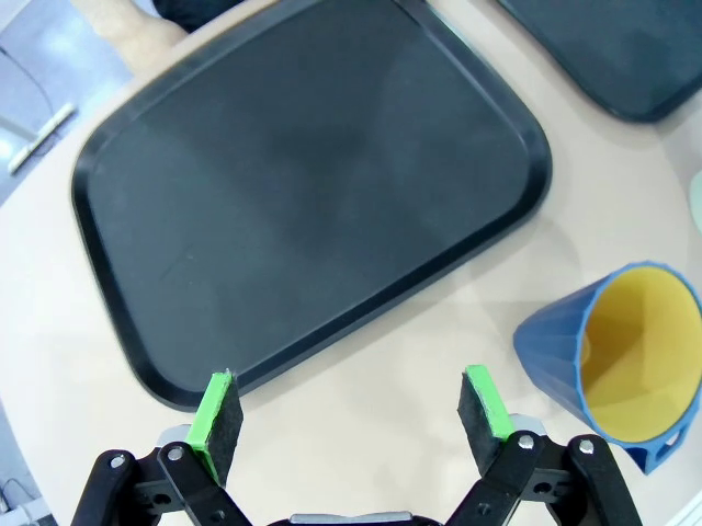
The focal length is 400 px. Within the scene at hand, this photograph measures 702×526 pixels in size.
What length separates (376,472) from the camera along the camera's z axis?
243 mm

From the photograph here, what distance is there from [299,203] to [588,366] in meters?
0.226

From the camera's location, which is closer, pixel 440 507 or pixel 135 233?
pixel 440 507

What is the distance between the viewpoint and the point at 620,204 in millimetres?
247

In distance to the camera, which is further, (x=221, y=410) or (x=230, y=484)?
(x=230, y=484)

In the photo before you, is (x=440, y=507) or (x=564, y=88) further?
(x=564, y=88)

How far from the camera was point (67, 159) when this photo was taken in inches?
11.94

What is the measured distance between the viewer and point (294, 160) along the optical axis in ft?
0.896

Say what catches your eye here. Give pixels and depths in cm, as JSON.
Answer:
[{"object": "mug", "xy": [620, 367], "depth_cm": 19.2}]

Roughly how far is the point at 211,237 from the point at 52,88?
6.535 ft

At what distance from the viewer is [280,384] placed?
258 mm

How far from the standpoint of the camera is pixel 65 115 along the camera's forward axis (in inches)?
52.55

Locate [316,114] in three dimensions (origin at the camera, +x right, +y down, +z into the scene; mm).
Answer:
(-25, -114, 276)

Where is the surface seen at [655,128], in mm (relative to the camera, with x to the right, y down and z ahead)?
(258, -119, 250)

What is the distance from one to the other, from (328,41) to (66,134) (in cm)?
167.5

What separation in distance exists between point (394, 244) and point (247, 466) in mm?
186

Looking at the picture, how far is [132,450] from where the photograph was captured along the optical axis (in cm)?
26.1

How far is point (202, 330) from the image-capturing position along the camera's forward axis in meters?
0.264
